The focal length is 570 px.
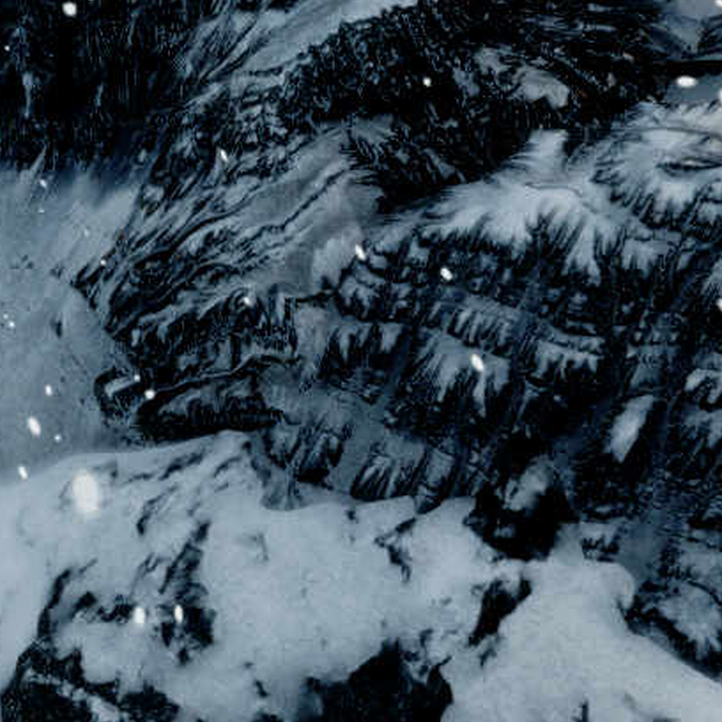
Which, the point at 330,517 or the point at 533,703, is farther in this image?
the point at 330,517

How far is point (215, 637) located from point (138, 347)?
2.29 metres

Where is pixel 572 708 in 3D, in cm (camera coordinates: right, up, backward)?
(103, -174, -293)

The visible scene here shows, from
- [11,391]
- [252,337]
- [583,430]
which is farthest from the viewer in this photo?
[11,391]

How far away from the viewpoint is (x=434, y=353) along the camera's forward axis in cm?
362

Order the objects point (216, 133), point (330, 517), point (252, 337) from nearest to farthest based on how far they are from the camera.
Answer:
1. point (330, 517)
2. point (252, 337)
3. point (216, 133)

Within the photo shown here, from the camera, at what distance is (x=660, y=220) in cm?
314

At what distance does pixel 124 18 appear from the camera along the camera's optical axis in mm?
5257

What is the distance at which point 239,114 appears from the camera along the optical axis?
14.2ft

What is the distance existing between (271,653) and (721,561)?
2.45 m

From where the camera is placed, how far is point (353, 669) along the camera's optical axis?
124 inches

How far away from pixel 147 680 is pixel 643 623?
2.82 meters

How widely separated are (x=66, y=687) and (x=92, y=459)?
6.17 feet

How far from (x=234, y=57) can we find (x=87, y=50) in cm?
203

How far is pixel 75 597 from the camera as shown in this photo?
378 centimetres

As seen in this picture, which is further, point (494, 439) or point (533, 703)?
point (494, 439)

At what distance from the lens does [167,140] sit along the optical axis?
4.83m

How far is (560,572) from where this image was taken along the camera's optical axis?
3282 mm

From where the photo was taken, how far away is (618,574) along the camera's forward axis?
3.23 metres

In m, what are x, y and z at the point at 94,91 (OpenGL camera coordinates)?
(-2.72, 2.74, -5.53)

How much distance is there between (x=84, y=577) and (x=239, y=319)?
7.35ft

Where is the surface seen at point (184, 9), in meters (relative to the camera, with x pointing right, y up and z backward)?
(-1.61, 3.16, -5.05)

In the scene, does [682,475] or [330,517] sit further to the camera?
[330,517]
